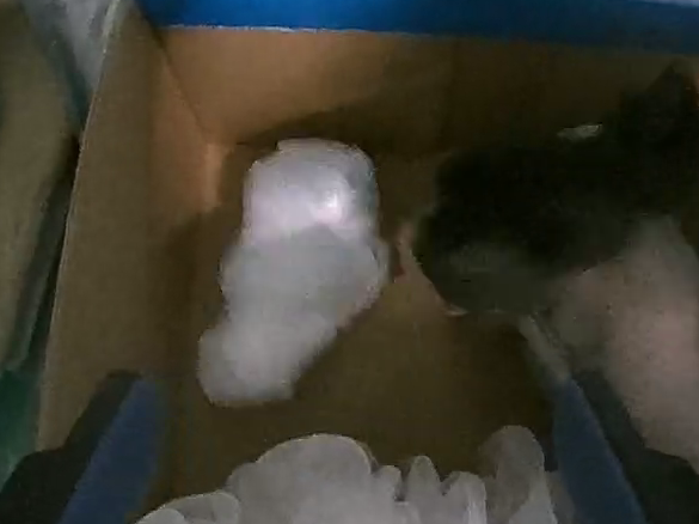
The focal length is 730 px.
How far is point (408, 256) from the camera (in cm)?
27.1
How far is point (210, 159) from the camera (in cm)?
28.1
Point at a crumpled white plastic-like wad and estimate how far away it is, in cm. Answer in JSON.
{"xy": [304, 264], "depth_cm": 22.8}
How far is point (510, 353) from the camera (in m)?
0.256
